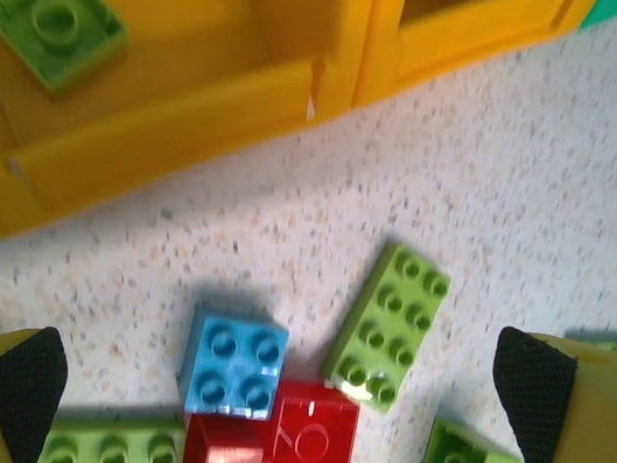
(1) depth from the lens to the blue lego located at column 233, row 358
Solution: 15.7 cm
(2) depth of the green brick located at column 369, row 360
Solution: 18.3 cm
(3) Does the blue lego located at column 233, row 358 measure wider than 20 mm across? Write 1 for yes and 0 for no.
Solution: 1
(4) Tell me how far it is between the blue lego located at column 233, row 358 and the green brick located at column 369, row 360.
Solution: 6.0 cm
